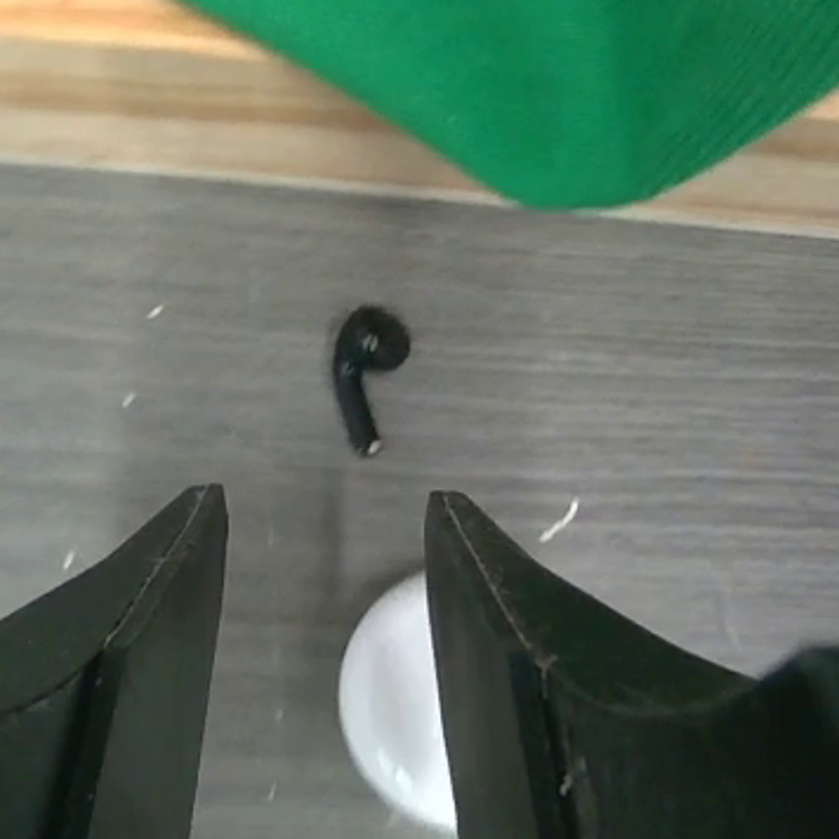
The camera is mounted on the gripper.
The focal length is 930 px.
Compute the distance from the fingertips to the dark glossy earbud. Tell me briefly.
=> Around 6.4 cm, I'd say.
